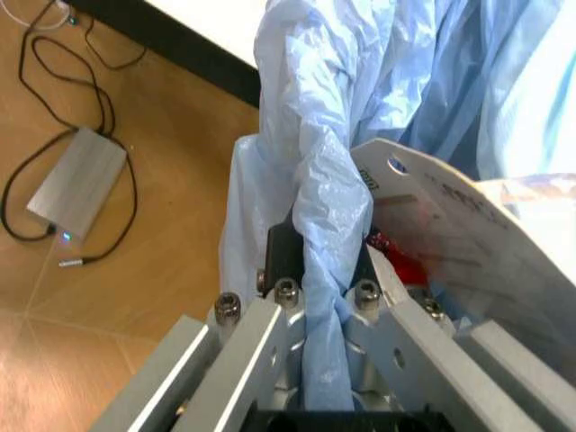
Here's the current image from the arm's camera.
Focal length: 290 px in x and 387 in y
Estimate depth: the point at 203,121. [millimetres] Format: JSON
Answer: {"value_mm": 1160}
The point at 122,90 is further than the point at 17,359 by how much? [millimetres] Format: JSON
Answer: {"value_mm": 365}
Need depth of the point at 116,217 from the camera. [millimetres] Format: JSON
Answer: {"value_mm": 870}
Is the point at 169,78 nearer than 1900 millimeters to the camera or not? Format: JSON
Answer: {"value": true}
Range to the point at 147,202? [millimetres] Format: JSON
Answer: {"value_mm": 934}
